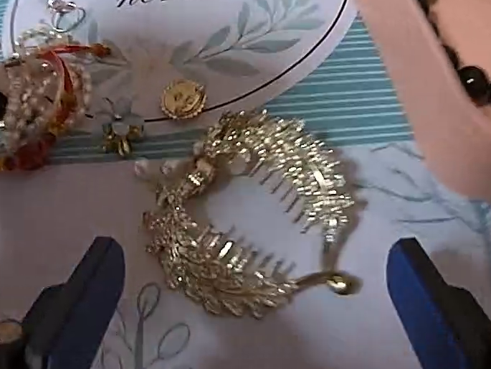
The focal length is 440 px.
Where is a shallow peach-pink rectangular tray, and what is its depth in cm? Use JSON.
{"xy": [396, 20], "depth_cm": 15.5}
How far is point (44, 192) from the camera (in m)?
0.167
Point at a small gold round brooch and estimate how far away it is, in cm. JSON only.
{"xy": [183, 99], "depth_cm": 17.7}
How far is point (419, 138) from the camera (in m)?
0.162
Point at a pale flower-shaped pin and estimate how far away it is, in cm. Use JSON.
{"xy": [118, 120], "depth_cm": 18.1}
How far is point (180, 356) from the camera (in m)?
0.134
